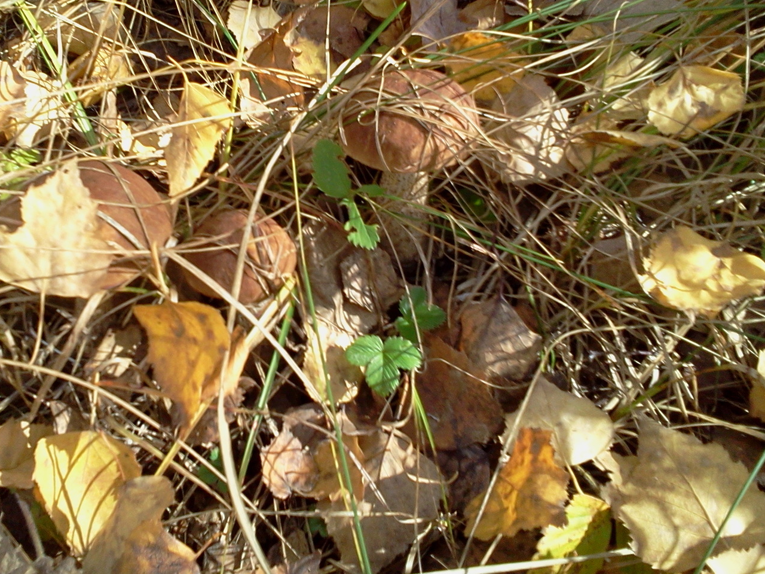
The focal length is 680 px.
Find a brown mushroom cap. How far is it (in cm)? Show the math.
Pixel: (119, 208)
Edges: (6, 200), (171, 232)
Span in pixels = sqrt((171 - 6)**2 + (232 - 200)**2) = 168 px
Actual span ~ 6.3 cm
Depth = focal length * actual span / span in pixels = 680 * 6.3 / 168 = 25.5 cm
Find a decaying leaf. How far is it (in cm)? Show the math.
Pixel: (54, 240)
Edges: (33, 291), (77, 165)
Span in pixels = sqrt((77 - 33)**2 + (291 - 165)**2) = 133 px
Actual span ~ 4.8 cm
Depth = focal length * actual span / span in pixels = 680 * 4.8 / 133 = 24.5 cm
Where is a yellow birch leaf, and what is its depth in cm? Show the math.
Pixel: (185, 350)
Edges: (177, 302), (192, 423)
Span in pixels = sqrt((192 - 177)**2 + (423 - 302)**2) = 122 px
Actual span ~ 4.6 cm
Depth = focal length * actual span / span in pixels = 680 * 4.6 / 122 = 25.6 cm
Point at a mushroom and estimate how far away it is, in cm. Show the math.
Pixel: (409, 140)
Edges: (393, 253), (418, 69)
Span in pixels = sqrt((418 - 393)**2 + (253 - 69)**2) = 186 px
Actual span ~ 7.6 cm
Depth = focal length * actual span / span in pixels = 680 * 7.6 / 186 = 27.8 cm
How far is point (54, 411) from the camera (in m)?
0.286
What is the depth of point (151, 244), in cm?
25.9
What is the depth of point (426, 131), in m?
0.271
